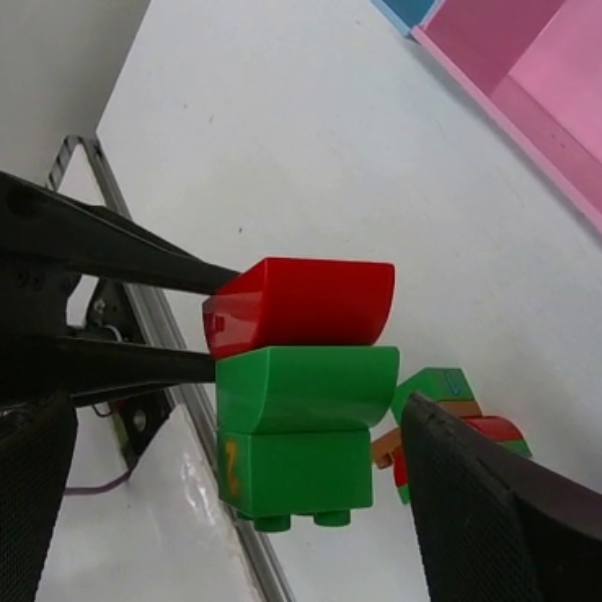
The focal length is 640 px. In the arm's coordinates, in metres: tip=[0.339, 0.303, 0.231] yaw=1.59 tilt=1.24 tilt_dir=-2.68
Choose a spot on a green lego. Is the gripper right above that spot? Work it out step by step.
Green lego: at (273, 389)
Spot straight below the gripper: (246, 403)
Gap right in the picture: about 0.013 m
Gap up in the picture: about 0.003 m
Picture right, in the arm's axes = (cos(yaw), sin(yaw)) = (cos(1.59), sin(1.59)) = (-0.019, 1.000)
Picture up, in the arm's axes = (-sin(yaw), cos(yaw)) = (-1.000, -0.019)
Move = gap right * picture right + gap up * picture up = 0.013 * (-0.019, 1.000) + 0.003 * (-1.000, -0.019) = (-0.003, 0.013) m
New position = tip + move = (0.339, 0.303) + (-0.003, 0.013) = (0.336, 0.316) m
Length of the move = sqrt((-0.003)^2 + 0.013^2) = 0.013 m
Lined up (within 0.02 m)? 0.013 < 0.02, so yes
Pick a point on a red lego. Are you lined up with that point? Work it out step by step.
Red lego: at (291, 299)
Spot straight below the gripper: (246, 403)
Gap right in the picture: about 0.015 m
Gap up in the picture: about 0.024 m
Picture right, in the arm's axes = (cos(yaw), sin(yaw)) = (cos(1.59), sin(1.59)) = (-0.019, 1.000)
Picture up, in the arm's axes = (-sin(yaw), cos(yaw)) = (-1.000, -0.019)
Move = gap right * picture right + gap up * picture up = 0.015 * (-0.019, 1.000) + 0.024 * (-1.000, -0.019) = (-0.024, 0.015) m
New position = tip + move = (0.339, 0.303) + (-0.024, 0.015) = (0.315, 0.318) m
Length of the move = sqrt((-0.024)^2 + 0.015^2) = 0.028 m
Lined up (within 0.02 m)? 0.028 >= 0.02, so no
